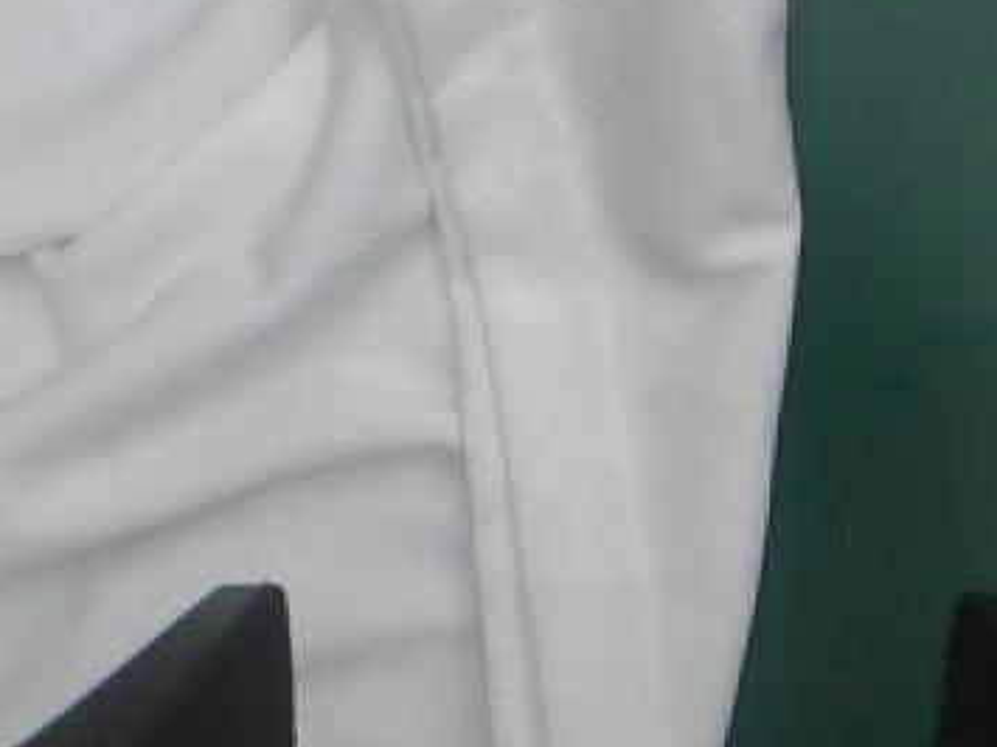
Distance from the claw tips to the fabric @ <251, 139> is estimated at 0.156 meters.
